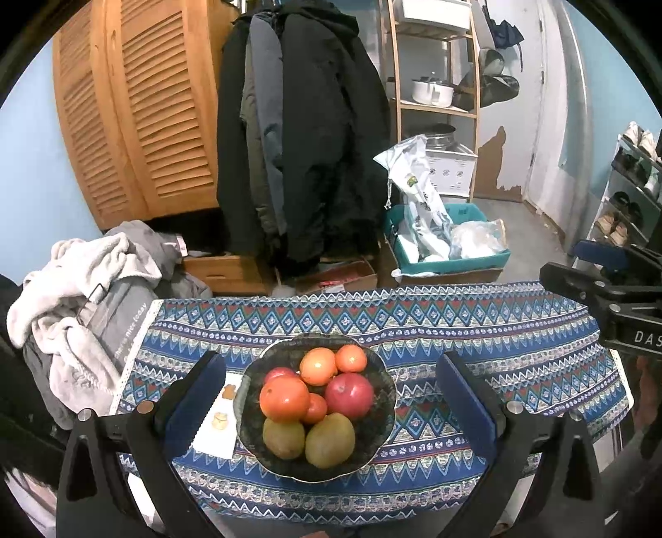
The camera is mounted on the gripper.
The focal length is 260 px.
Query: Distance from the red apple at pixel (348, 395) to the white card at pixel (217, 422)?
1: 13.1 centimetres
2: 22.6 centimetres
Result: 2: 22.6 centimetres
Query: Distance from the dark bowl at pixel (383, 387) to the shelf at pixel (465, 112)?
1: 157.1 centimetres
2: 85.1 centimetres
Result: 2: 85.1 centimetres
Query: Distance from the patterned tablecloth at pixel (476, 327) to the teal bin at pixel (447, 248)?
1: 29.2 centimetres
2: 62.5 centimetres
3: 13.6 centimetres
4: 6.4 centimetres
Result: 1: 29.2 centimetres
